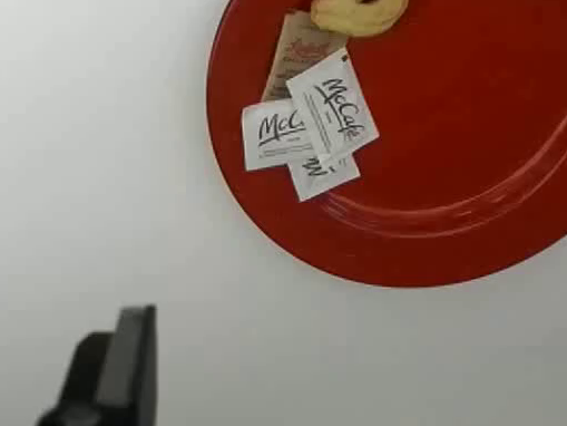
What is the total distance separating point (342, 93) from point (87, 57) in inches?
6.08

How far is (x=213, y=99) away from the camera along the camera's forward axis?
0.484 m

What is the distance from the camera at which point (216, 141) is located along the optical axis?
0.497 metres

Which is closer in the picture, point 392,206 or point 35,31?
point 35,31

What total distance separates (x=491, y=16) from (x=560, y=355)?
0.842ft

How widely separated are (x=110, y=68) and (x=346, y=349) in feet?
0.855

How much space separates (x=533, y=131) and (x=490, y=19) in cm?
7.7

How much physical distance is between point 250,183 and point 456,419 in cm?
26.0

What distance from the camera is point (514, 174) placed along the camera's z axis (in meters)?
0.530

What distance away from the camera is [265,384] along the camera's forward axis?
608 mm

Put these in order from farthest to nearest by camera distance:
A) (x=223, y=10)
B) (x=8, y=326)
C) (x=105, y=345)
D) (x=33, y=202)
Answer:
(x=8, y=326) → (x=33, y=202) → (x=223, y=10) → (x=105, y=345)

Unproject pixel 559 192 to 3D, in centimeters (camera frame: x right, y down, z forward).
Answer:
(17.1, -1.2, 52.4)

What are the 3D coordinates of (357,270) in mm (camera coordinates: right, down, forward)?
(48, 38, 543)

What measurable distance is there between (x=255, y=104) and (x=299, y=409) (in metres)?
0.253

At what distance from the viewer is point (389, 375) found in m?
0.606

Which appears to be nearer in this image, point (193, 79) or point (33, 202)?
point (193, 79)

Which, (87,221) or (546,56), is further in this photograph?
(87,221)

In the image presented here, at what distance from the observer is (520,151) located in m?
0.523

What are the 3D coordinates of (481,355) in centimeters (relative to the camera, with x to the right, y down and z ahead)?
(14.2, 10.3, 59.8)

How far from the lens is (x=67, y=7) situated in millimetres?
473

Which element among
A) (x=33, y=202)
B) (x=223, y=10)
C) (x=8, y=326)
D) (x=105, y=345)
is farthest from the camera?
(x=8, y=326)

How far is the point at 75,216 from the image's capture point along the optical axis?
0.537 m

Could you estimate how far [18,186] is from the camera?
526 millimetres
